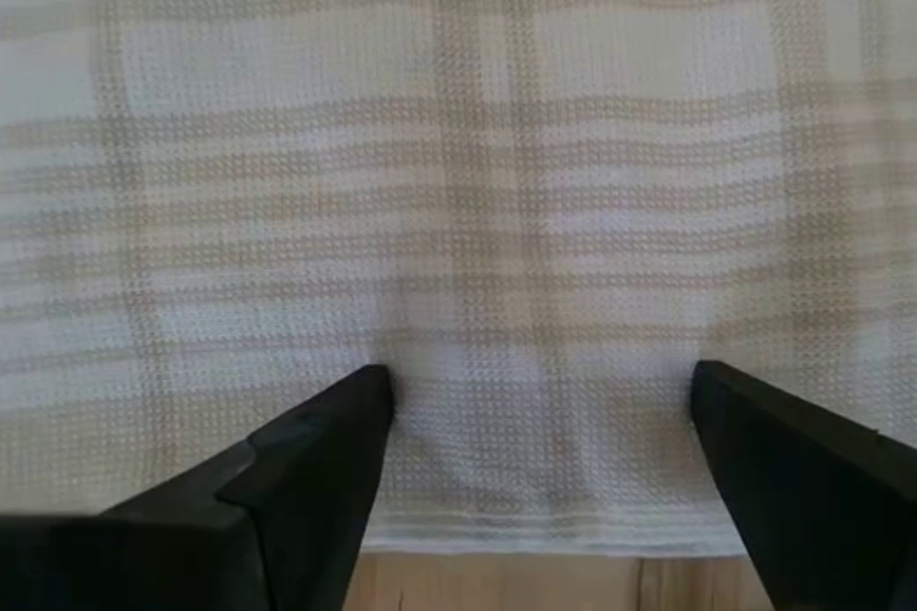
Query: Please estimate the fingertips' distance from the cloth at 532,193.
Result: About 1.5 inches.
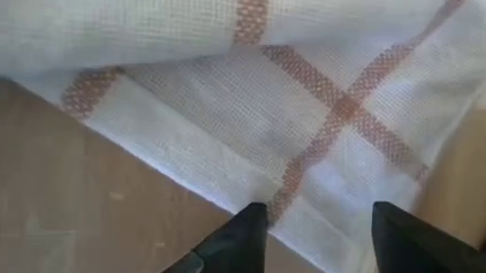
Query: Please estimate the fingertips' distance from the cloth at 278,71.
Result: About 1.8 inches.
